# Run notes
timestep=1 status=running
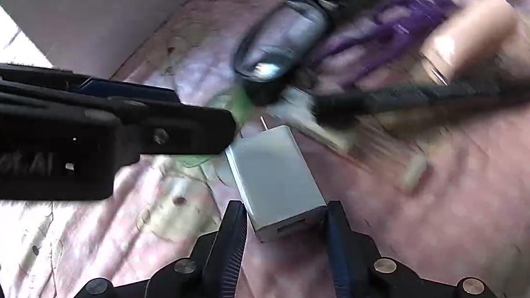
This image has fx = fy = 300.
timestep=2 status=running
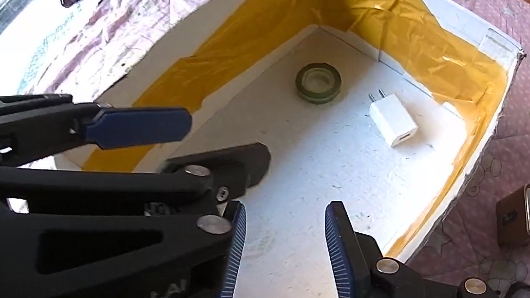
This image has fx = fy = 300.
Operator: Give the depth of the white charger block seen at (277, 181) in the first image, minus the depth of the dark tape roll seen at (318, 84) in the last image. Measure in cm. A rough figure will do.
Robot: -19 centimetres.
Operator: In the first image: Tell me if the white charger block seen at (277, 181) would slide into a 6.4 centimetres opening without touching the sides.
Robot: Yes.
